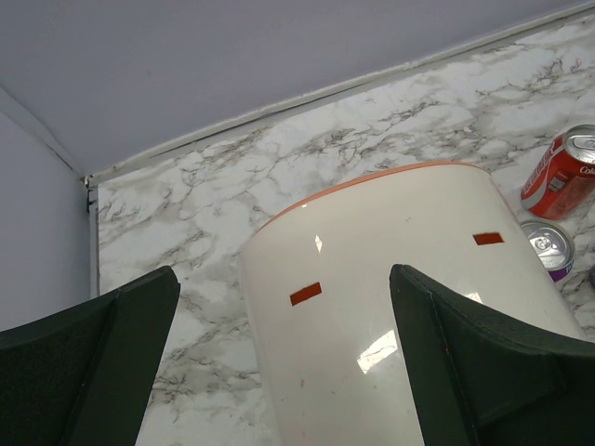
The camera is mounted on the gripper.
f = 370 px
Lining my fingers up with the can at (552,243) takes a sideways move of 9.5 in to the right.
The camera is separated from the can at (552,243) by 13.2 in.
